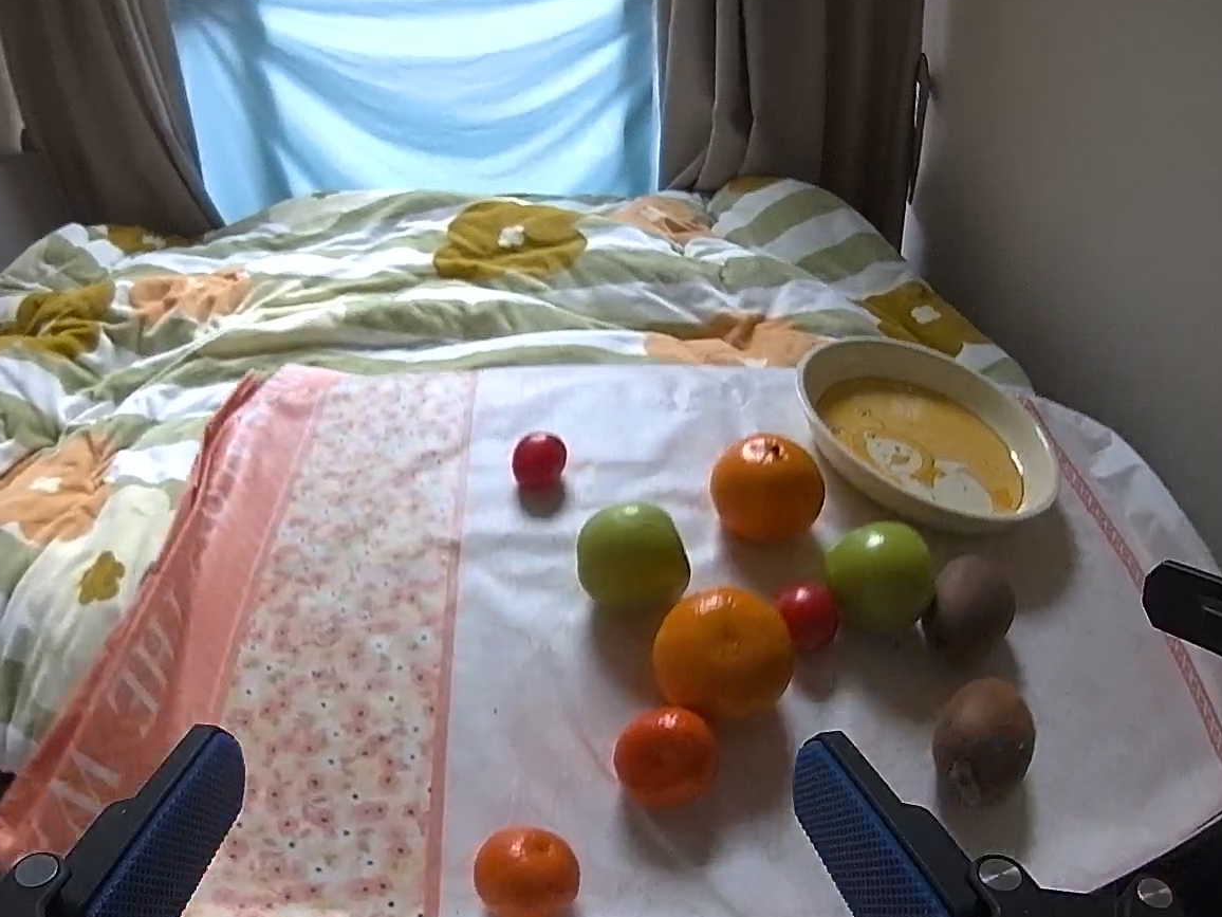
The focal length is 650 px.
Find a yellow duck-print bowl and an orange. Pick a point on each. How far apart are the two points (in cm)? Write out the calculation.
Yellow duck-print bowl: at (921, 433), depth ~ 39.1 cm
Orange: at (721, 647), depth ~ 24.0 cm
Gap across the image ~ 23.6 cm
Depth gap = 39.1 - 24.0 = 15.1 cm
Straight-line distance = sqrt(gap across the image**2 + depth gap**2) = sqrt(23.6**2 + 15.1**2) = 28.0 cm
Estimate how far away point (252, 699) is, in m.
0.280
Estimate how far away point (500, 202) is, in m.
1.049
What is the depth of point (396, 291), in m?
0.965
